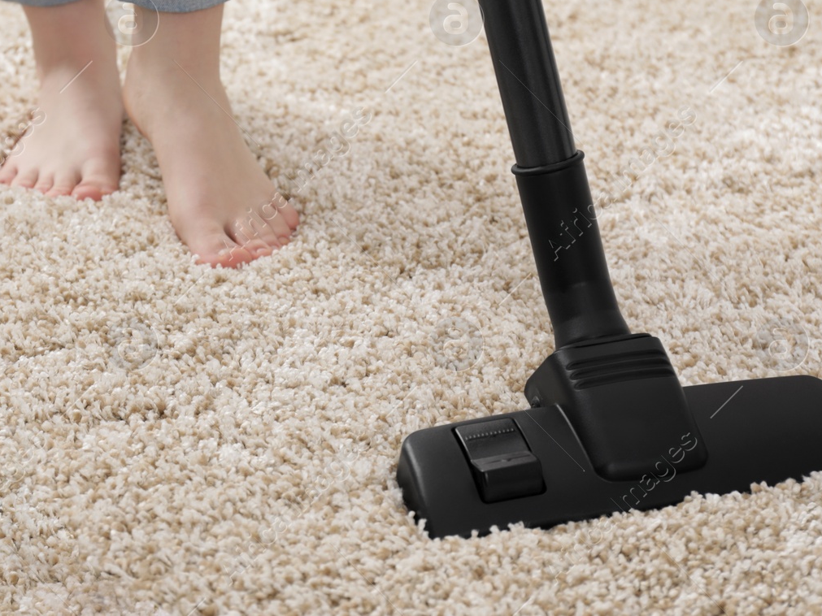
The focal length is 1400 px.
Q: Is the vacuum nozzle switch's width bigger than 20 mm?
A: Yep
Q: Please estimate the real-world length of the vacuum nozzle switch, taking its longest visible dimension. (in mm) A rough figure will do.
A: 54 mm
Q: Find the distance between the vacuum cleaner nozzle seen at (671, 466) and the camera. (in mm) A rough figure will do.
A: 822 mm
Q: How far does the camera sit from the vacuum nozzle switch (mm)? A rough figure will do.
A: 819 mm
